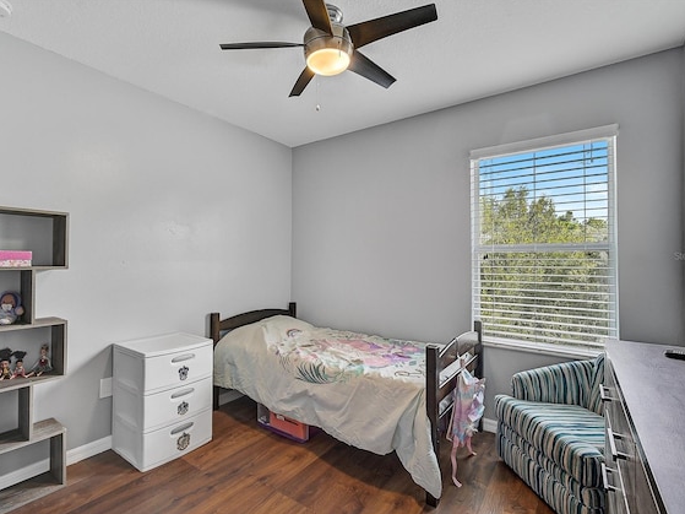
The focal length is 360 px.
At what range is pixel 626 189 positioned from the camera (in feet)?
7.89

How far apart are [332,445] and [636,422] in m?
2.12

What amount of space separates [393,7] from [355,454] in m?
2.77

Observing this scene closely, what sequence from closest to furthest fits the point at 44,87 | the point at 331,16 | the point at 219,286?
the point at 331,16 → the point at 44,87 → the point at 219,286

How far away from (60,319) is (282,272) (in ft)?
7.02

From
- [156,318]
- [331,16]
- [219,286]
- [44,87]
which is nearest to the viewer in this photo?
[331,16]

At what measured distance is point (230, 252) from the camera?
11.1ft

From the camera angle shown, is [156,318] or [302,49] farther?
[156,318]

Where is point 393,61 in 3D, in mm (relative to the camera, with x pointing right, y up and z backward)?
(334, 1279, -2360)

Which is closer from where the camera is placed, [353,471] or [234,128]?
[353,471]

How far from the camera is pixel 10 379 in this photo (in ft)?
6.38

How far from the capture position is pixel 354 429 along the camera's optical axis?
228cm

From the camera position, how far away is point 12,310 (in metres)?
1.97

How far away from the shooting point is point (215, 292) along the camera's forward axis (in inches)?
128

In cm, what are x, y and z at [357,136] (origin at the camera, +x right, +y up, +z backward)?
(14, 122, -364)

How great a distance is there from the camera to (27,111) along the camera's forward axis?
6.91 ft

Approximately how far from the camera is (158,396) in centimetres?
231

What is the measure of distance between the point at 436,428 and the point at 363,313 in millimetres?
1622

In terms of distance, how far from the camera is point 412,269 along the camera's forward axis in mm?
3265

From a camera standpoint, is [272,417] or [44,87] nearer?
[44,87]

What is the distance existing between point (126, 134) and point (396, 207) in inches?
90.4

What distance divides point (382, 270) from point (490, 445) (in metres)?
1.63

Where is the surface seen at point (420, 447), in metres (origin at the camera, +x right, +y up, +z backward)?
(0.43, -1.06, -2.02)
